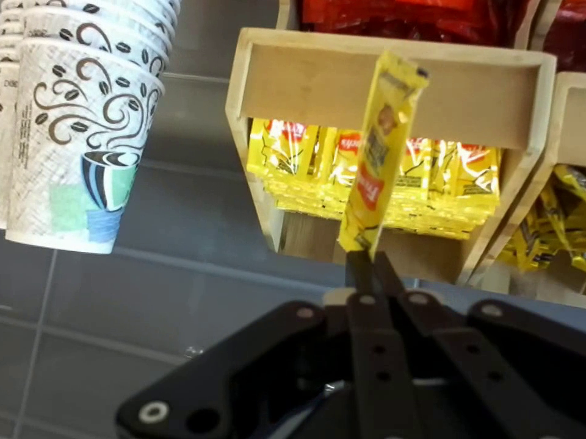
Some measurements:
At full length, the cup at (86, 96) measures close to 11.5 cm.
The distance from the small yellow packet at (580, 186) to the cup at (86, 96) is 27.0 cm.
